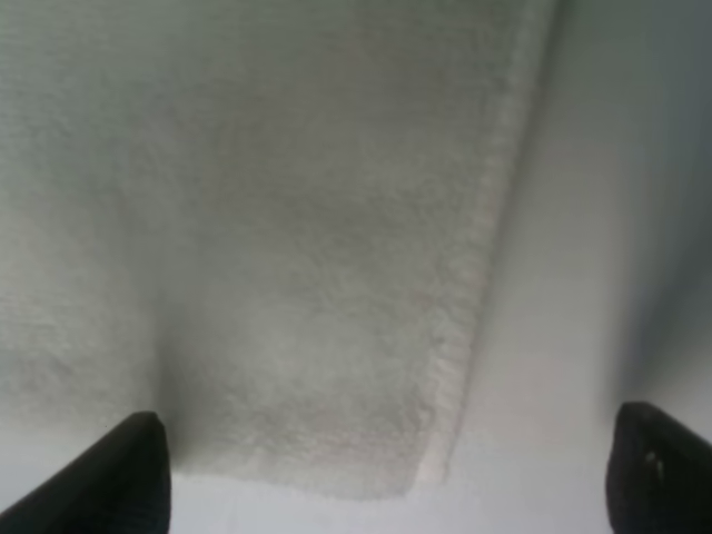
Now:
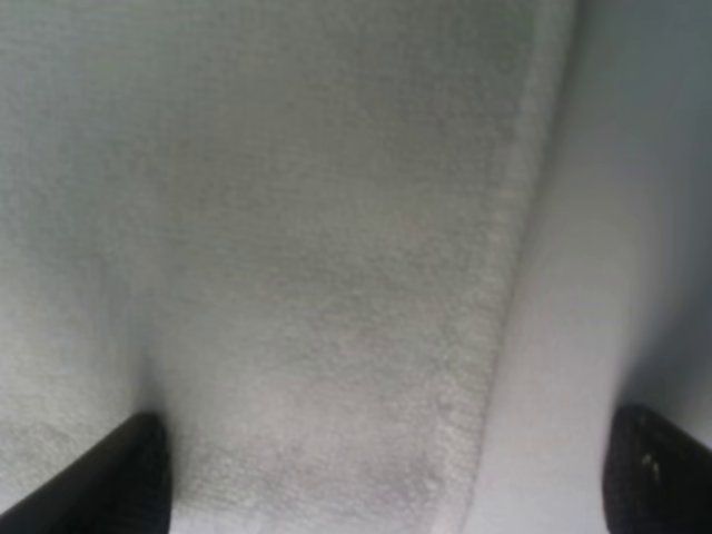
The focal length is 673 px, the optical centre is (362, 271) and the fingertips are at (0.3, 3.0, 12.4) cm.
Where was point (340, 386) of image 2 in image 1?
[338, 318]
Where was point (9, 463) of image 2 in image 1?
[13, 394]
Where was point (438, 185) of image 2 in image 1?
[435, 129]
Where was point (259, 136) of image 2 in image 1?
[271, 81]
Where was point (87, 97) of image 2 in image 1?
[111, 42]
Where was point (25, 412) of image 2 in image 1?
[33, 342]
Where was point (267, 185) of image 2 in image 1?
[276, 126]
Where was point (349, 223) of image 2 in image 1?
[351, 164]
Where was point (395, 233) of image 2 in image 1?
[394, 174]
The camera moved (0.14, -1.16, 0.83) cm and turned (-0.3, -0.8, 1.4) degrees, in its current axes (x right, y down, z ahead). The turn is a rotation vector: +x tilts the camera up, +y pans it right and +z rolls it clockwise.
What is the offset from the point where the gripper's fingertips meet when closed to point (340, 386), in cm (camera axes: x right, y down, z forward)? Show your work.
Same point in image 1: (338, 318)
Lens distortion: small
Without the rotation = (338, 318) rotated by (0.3, 0.8, -1.4) degrees = (349, 315)
Shift in y = 315 - 386 = -71 px
Pixels from centre = 315 - 271 = 44 px
Depth = (focal length * move down - pixels from centre * move ahead) / shift = (673 * (-1.16) - 44 * 0.83) / (-71) = (-780.68 - 36.52) / (-71) = -817.2 / (-71) = 11.5 cm
Right of the camera = (x - centre x) * depth / focal length = (340 - 362) * 11.5 / 673 = -0.4 cm
Down from the camera = (y - centre y) * depth / focal length = (386 - 271) * 11.5 / 673 = 2.0 cm
Offset = (right, down, depth) - fingertips = (-0.4, 2.0, 11.5) - (0.3, 3.0, 12.4) = (-0.7, -1.0, -0.9) cm
Between the fingers? maybe
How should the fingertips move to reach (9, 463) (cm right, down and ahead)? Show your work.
Same point in image 1: (13, 394)
Lens distortion: small
Without the rotation = (13, 394) rotated by (0.3, 0.8, -1.4) degrees = (28, 398)
Shift in y = 398 - 463 = -65 px
Pixels from centre = 398 - 271 = 127 px
Depth = (focal length * move down - pixels from centre * move ahead) / shift = (673 * (-1.16) - 127 * 0.83) / (-65) = (-780.68 - 105.41) / (-65) = -886.09 / (-65) = 13.6 cm
Right of the camera ≈ -7.0 cm
Down from the camera ≈ 3.8 cm
Offset = (right, down, depth) - fingertips = (-7.0, 3.8, 13.6) - (0.3, 3.0, 12.4) = (-7.3, 0.8, 1.2) cm
Between the fingers? no
